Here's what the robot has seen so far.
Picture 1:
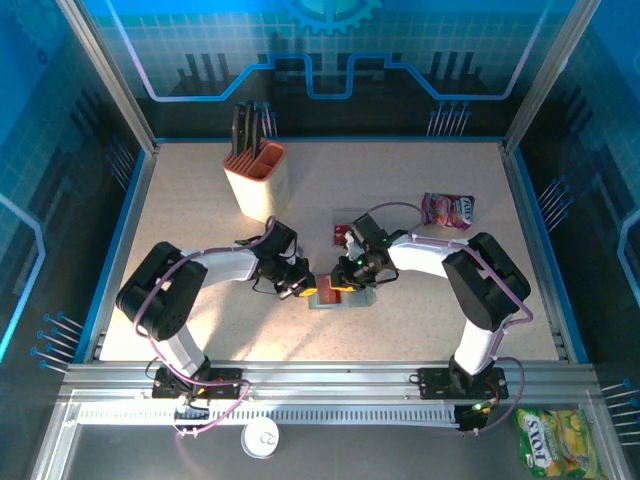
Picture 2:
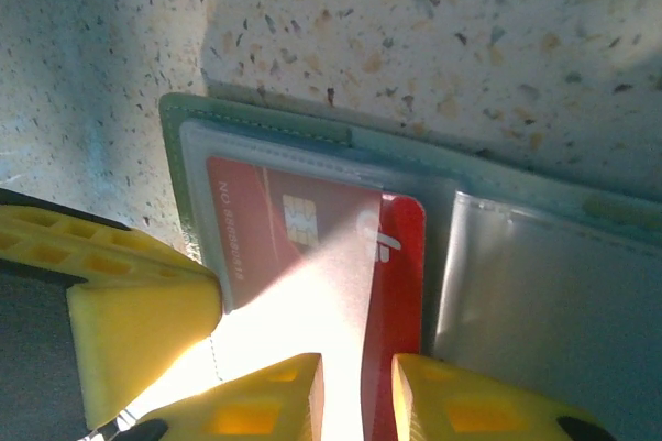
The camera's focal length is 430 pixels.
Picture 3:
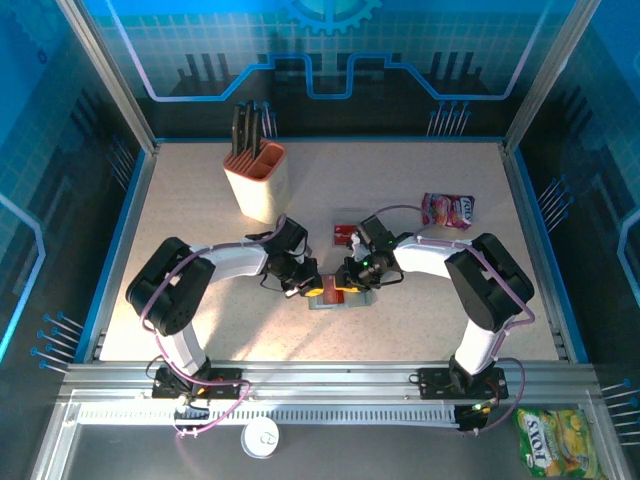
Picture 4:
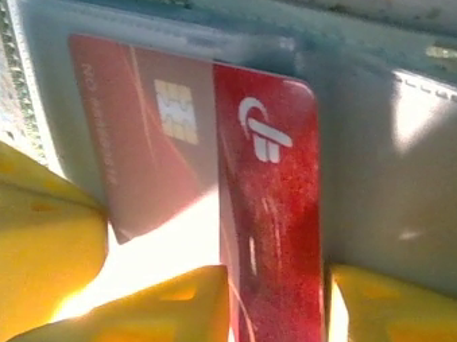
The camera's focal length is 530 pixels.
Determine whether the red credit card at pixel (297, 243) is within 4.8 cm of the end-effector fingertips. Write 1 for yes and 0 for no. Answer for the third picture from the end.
1
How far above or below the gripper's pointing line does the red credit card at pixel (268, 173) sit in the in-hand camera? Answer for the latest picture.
2.6 cm up in the tool frame.
